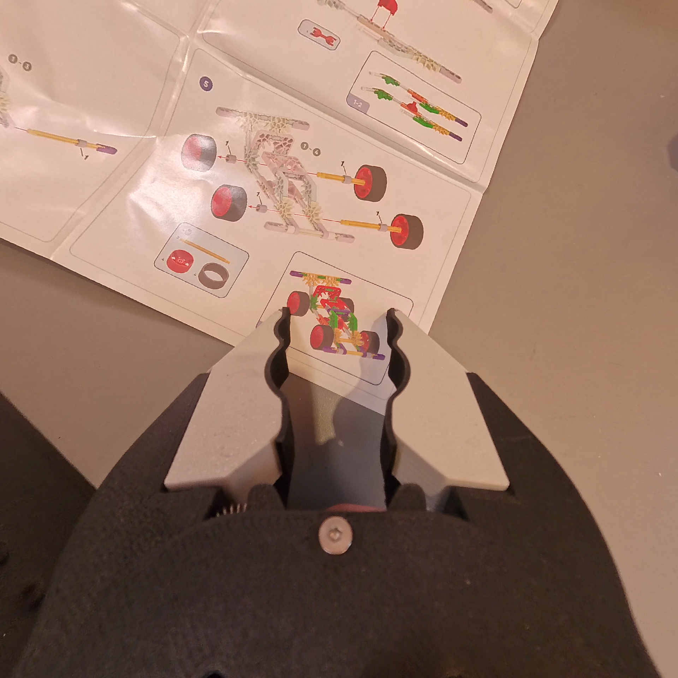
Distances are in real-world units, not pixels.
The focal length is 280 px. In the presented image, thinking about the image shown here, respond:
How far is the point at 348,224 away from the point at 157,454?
0.480 feet

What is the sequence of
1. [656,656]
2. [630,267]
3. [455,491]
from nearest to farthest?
[455,491] → [656,656] → [630,267]

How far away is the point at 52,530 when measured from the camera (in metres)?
0.115

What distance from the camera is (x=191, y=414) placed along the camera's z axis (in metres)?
0.076

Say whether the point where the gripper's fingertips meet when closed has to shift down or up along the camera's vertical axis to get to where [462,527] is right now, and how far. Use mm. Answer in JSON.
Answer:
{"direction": "down", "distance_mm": 49}

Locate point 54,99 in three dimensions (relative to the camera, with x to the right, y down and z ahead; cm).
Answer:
(-16.7, -14.1, 16.7)

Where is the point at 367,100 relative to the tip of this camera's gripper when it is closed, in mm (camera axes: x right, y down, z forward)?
(18, -139, 31)

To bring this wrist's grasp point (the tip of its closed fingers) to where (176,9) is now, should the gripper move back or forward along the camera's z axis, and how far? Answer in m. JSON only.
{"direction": "forward", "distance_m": 0.022}

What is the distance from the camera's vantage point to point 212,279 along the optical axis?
0.518ft

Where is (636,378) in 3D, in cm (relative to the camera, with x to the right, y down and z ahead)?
(15.4, 2.0, 14.7)

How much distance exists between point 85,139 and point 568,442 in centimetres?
31.0

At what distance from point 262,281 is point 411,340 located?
9.3 centimetres

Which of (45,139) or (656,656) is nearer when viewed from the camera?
(656,656)

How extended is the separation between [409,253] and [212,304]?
0.114 m

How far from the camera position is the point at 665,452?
0.452 feet

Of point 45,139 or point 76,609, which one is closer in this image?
point 76,609

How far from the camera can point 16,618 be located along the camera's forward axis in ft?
0.343

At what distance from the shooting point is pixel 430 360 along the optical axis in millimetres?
98

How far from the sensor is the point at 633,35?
0.677 feet

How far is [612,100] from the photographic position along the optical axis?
0.191 meters

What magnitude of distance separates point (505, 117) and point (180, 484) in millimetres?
262

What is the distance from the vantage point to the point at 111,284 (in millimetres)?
157

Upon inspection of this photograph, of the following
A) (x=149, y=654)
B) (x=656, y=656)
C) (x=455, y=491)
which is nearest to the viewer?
(x=149, y=654)

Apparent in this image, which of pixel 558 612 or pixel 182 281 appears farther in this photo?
pixel 182 281

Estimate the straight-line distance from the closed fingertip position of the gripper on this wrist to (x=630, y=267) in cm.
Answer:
16.8

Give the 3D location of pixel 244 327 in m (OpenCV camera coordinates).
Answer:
(-0.050, -0.006, 0.153)
